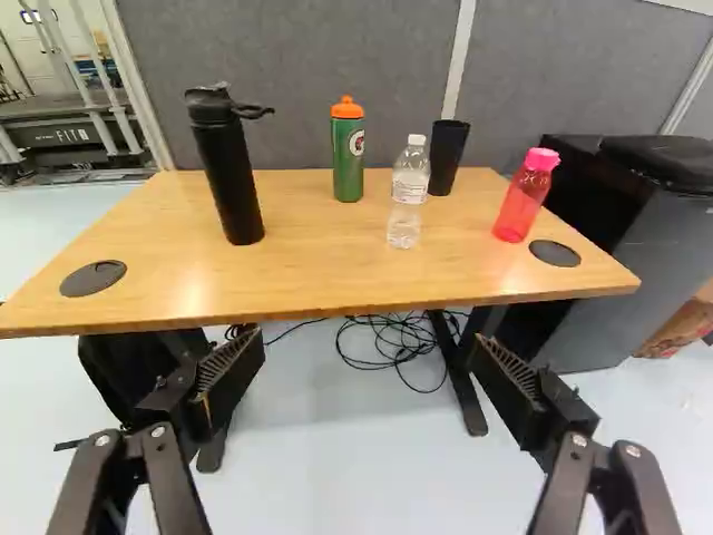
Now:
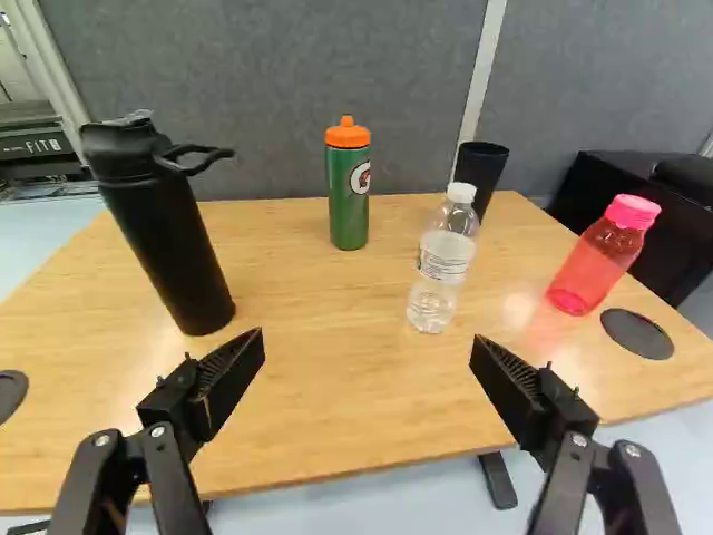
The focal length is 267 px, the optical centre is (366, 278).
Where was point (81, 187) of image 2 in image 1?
[104, 175]
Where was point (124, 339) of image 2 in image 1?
[189, 246]
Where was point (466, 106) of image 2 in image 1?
[445, 95]
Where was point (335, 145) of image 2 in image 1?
[338, 116]
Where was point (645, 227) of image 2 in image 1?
[549, 169]
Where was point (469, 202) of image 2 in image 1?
[421, 144]
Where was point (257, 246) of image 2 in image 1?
[278, 199]
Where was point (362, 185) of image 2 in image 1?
[358, 149]
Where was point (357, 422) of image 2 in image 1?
[348, 287]
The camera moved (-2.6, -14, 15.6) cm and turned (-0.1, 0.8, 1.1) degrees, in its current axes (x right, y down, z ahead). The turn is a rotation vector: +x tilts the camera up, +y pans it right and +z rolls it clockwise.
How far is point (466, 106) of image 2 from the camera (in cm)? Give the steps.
In image 1: (445, 95)
Lens distortion: small
Without the rotation = (445, 95) rotated by (0.1, -0.8, -1.1) degrees = (438, 94)
Shift in x = 438 - 466 = -28 px
Pixels from centre = 438 - 366 = 72 px
Depth = (focal length · move right - pixels from centre · move ahead) / shift = (267 · (-2.6) - 72 · 15.6) / (-28) = (-694.2 - 1123.2) / (-28) = -1817.4 / (-28) = 64.9 cm
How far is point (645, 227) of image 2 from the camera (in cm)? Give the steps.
In image 1: (549, 169)
Lens distortion: too large to triangulate
Estimated depth ≈ 31.6 cm
